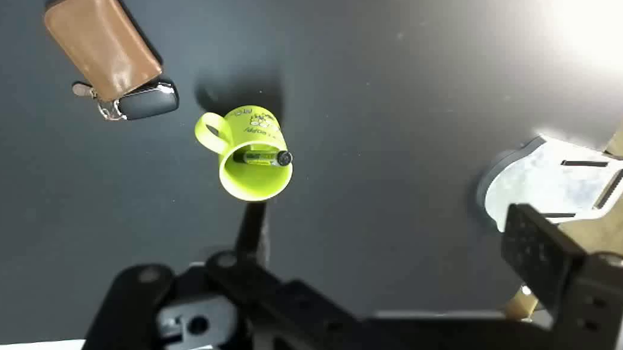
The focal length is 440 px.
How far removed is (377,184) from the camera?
0.702 metres

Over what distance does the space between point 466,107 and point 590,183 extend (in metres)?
0.312

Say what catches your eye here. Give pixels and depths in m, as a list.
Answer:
- brown pouch (103, 40): 0.469 m
- pale metal plate (549, 183): 0.757 m
- black key fob (150, 101): 0.531 m

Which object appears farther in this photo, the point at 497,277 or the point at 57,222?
the point at 497,277

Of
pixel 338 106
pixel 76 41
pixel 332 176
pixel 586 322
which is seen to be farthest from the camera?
pixel 332 176

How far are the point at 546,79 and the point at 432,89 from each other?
0.181m

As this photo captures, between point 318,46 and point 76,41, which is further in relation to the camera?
point 318,46

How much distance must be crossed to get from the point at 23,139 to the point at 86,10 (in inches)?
7.71

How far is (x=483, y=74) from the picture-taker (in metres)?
0.627

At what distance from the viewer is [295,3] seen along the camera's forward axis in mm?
514

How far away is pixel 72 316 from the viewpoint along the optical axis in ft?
2.380

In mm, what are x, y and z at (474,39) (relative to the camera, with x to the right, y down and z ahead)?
(219, -183, 591)

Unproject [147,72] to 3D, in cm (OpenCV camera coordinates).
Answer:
(-18.9, -11.8, 50.2)

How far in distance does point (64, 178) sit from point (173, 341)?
0.554 metres

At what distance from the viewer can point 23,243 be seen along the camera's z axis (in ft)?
2.048

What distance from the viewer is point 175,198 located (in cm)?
63.5

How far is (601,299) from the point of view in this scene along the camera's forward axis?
9.4cm

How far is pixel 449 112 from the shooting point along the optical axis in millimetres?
651
